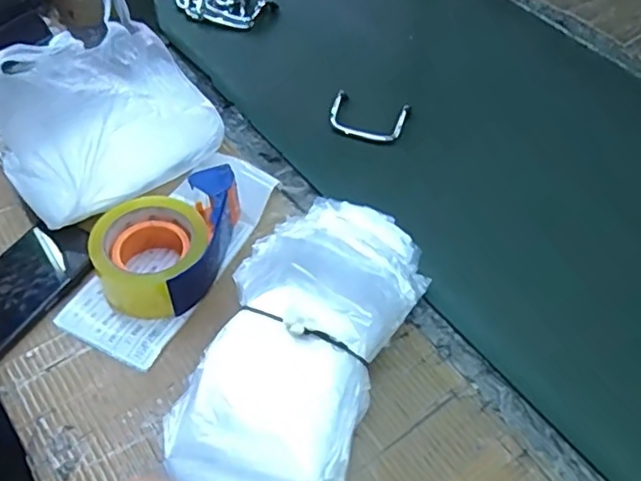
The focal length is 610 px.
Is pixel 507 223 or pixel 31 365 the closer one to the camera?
pixel 31 365

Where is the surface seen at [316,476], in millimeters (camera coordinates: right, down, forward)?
(-3, 168, 434)

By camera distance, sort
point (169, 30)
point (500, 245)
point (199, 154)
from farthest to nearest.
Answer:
point (169, 30), point (500, 245), point (199, 154)

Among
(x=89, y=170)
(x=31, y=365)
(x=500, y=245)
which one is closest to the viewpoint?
(x=31, y=365)

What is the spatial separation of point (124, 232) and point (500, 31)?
0.642 metres

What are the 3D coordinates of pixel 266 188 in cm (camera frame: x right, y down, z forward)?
(-5.7, -5.5, 64.0)

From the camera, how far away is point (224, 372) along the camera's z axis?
1.541ft

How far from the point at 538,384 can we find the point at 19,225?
1.952 ft

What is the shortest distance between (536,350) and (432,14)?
52.0cm

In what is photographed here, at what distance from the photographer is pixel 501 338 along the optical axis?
724 millimetres

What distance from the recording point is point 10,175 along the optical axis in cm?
57.6

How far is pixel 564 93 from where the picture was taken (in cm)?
83.8

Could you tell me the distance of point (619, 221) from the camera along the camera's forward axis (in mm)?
728

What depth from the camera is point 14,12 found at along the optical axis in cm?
81.2

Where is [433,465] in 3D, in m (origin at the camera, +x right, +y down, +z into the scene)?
(0.091, 0.180, 0.487)

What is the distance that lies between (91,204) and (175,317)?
147 mm

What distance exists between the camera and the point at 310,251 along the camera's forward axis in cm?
50.0

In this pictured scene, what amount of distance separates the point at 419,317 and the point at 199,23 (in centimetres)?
55.0

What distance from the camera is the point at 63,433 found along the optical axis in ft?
1.590

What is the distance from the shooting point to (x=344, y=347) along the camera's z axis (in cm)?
48.0

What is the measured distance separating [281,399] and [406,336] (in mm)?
150

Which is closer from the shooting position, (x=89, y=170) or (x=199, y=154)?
(x=89, y=170)

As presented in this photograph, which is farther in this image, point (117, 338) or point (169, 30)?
point (169, 30)
